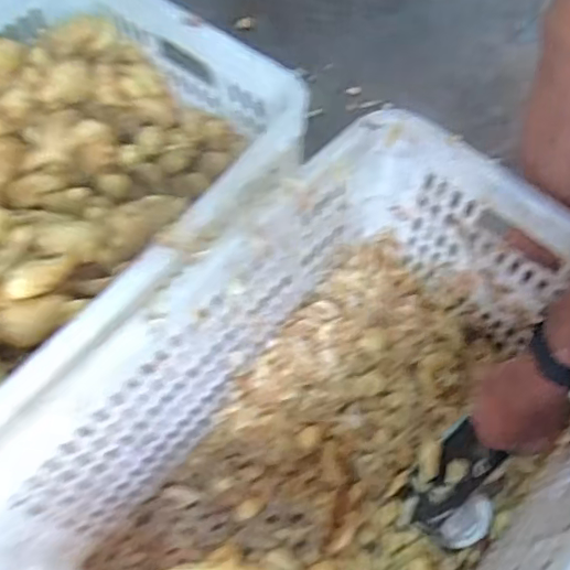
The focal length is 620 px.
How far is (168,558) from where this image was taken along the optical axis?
661 mm

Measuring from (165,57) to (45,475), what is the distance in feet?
1.504

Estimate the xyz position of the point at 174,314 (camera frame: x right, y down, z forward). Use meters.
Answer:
(-0.082, 0.024, 0.501)

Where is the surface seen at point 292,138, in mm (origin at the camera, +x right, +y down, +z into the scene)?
(12, -140, 608)

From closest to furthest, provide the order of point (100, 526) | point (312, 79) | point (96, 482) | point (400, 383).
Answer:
point (96, 482), point (100, 526), point (400, 383), point (312, 79)

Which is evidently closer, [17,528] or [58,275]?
[17,528]

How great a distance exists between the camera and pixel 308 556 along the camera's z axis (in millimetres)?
652

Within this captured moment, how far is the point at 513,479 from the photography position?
666 mm

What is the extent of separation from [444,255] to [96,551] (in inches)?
18.87

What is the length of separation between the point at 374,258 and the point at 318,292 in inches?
3.15

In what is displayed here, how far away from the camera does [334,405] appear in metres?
0.710

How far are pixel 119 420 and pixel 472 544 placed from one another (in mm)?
384

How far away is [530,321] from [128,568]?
493 millimetres

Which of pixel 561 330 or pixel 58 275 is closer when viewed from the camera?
pixel 561 330

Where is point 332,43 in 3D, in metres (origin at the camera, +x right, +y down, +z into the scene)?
(0.091, -0.421, 1.097)

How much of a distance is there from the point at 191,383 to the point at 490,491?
13.67 inches

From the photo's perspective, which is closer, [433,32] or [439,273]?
[439,273]

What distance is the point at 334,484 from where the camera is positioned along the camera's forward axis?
2.240ft

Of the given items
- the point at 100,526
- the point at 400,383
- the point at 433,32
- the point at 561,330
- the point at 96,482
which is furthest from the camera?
the point at 433,32

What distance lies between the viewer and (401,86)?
0.980 m

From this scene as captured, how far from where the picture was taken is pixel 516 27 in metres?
1.093

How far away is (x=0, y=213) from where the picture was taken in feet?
2.076

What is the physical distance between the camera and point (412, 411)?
701 millimetres
